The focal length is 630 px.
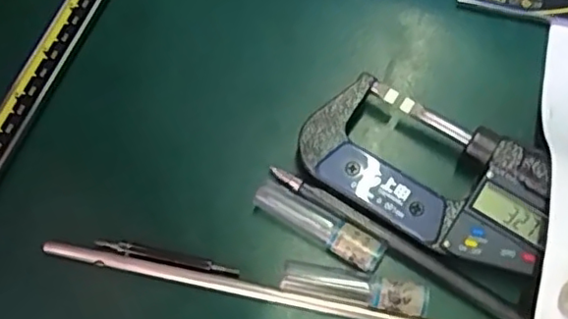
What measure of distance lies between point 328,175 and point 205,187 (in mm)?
170

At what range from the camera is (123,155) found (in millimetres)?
408

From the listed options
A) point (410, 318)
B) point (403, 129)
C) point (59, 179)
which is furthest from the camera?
point (59, 179)

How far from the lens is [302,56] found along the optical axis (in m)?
0.397

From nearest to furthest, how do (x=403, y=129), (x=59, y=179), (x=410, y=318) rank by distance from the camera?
(x=410, y=318), (x=403, y=129), (x=59, y=179)

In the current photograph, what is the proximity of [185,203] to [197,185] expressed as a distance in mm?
15

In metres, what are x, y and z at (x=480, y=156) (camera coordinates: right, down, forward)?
(0.081, -0.001, 0.262)

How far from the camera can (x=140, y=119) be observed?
411mm

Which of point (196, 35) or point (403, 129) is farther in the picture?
point (196, 35)

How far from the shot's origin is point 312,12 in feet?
1.270

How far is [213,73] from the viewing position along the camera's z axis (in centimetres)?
41.1

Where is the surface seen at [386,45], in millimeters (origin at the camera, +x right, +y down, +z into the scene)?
(61, -67, 371)

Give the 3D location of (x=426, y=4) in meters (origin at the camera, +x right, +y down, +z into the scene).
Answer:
(0.079, -0.086, 0.350)

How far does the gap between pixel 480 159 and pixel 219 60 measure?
202 millimetres

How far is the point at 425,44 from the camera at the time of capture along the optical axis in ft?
1.172

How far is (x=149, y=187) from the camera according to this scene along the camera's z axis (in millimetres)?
410

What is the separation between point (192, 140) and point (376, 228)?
7.46 inches

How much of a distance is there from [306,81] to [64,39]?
0.526 feet

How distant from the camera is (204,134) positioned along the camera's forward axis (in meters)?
0.415

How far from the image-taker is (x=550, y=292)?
0.727ft

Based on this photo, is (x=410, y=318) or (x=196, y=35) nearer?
(x=410, y=318)

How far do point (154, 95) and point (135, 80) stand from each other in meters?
0.016
